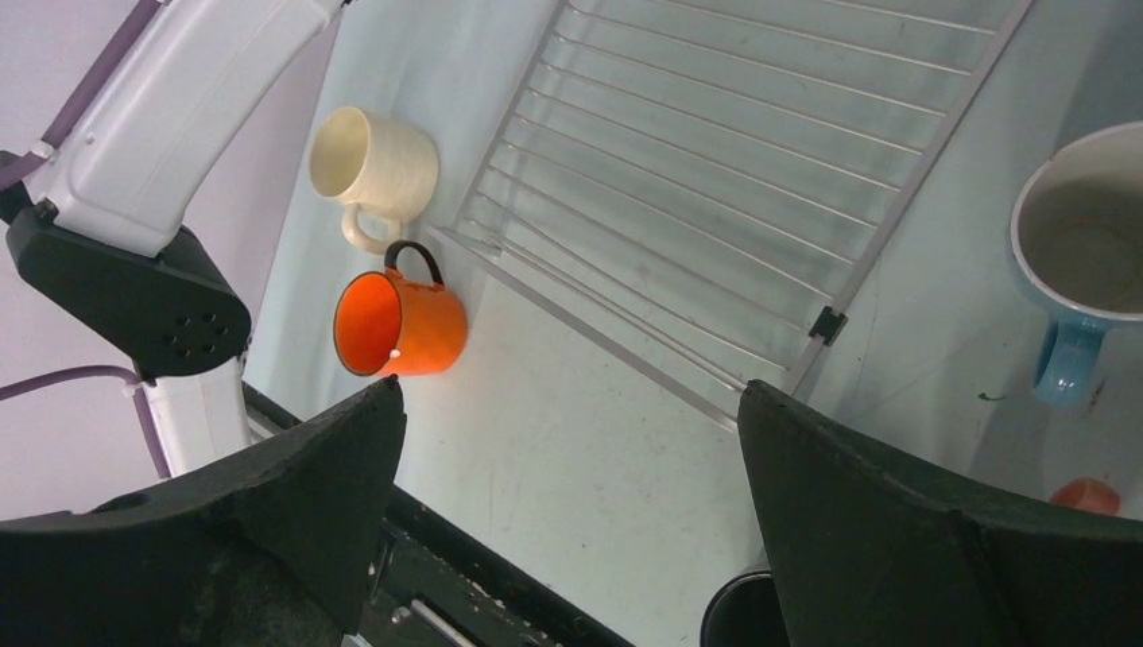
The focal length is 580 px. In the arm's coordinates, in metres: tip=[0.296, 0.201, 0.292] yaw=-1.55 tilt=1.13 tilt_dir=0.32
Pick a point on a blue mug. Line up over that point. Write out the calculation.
Blue mug: at (1085, 256)
Spot straight below the gripper: (800, 404)
Error right in the image ≈ 0.155 m
Error up in the image ≈ 0.077 m
Image right, in the arm's axes = (cos(yaw), sin(yaw)) = (cos(-1.55), sin(-1.55)) = (0.021, -1.000)
Image up, in the arm's axes = (-sin(yaw), cos(yaw)) = (1.000, 0.021)
Move = error right × image right + error up × image up = 0.155 × (0.021, -1.000) + 0.077 × (1.000, 0.021) = (0.080, -0.153) m
Target = tip + move = (0.296, 0.201) + (0.080, -0.153) = (0.376, 0.048) m
Length of the move = √(0.080² + (-0.153)²) = 0.173 m
Lined up before moving (within 0.02 m)? 0.173 ≥ 0.02, so no
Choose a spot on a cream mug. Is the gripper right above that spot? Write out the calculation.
Cream mug: at (371, 159)
Spot straight below the gripper: (800, 404)
Error right in the image ≈ -0.336 m
Error up in the image ≈ 0.220 m
Image right, in the arm's axes = (cos(yaw), sin(yaw)) = (cos(-1.55), sin(-1.55)) = (0.021, -1.000)
Image up, in the arm's axes = (-sin(yaw), cos(yaw)) = (1.000, 0.021)
Move = error right × image right + error up × image up = -0.336 × (0.021, -1.000) + 0.220 × (1.000, 0.021) = (0.213, 0.341) m
Target = tip + move = (0.296, 0.201) + (0.213, 0.341) = (0.509, 0.542) m
Length of the move = √(0.213² + 0.341²) = 0.402 m
Lined up (within 0.02 m)? 0.402 ≥ 0.02, so no
